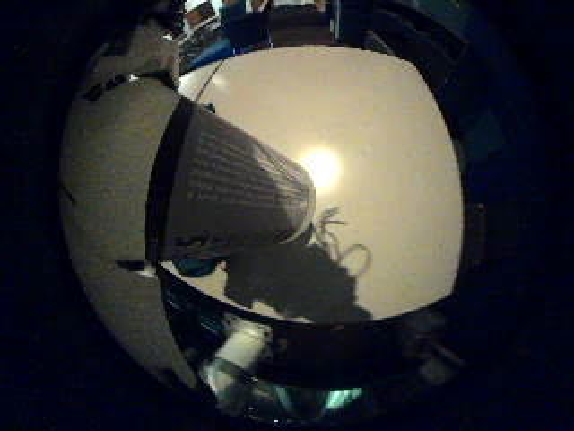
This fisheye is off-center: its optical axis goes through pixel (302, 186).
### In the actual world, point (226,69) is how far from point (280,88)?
The Euclidean distance from point (226,69) to point (280,88) measures 33.2 cm.

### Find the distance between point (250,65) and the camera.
The camera is separated from point (250,65) by 37.9 cm.

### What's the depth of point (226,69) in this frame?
The camera depth at point (226,69) is 39.4 cm.

